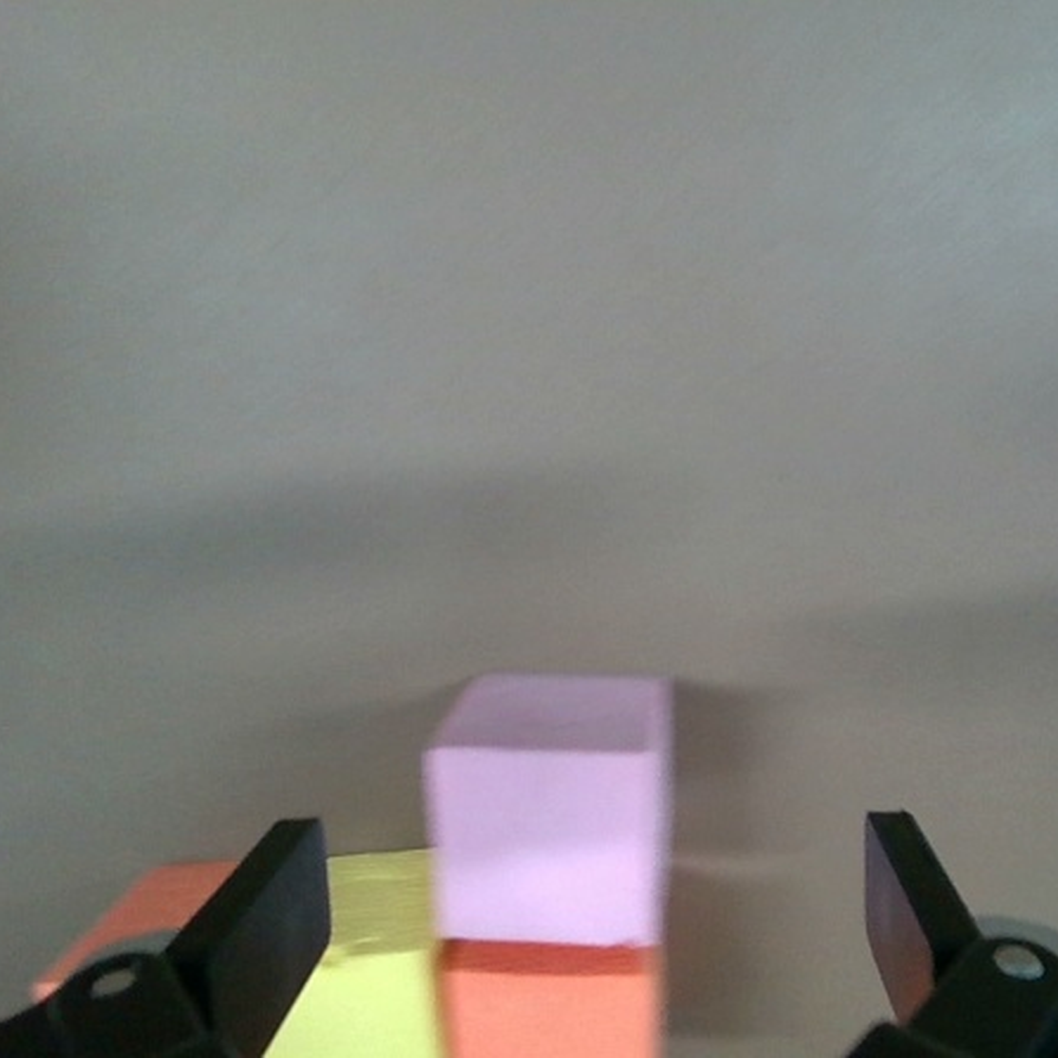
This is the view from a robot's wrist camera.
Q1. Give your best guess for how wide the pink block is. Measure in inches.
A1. About 2.6 inches

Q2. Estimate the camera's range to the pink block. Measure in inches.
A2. About 9.8 inches

